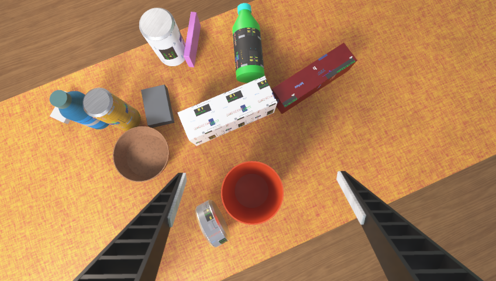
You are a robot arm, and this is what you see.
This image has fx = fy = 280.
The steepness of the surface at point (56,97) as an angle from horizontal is 0°.
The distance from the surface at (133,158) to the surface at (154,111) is 11 cm.
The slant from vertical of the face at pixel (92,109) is 90°.
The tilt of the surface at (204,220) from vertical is 71°.
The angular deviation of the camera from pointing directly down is 9°.
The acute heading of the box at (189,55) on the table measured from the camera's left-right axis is 83°.
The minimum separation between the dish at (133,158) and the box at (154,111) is 1 cm.
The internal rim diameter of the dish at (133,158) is 11 cm.
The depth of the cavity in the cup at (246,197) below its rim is 15 cm.
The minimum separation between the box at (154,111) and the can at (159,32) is 5 cm.
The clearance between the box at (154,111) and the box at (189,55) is 7 cm.
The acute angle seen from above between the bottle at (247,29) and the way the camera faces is 3°.
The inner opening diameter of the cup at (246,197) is 9 cm.
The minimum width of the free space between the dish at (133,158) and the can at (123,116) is 1 cm.
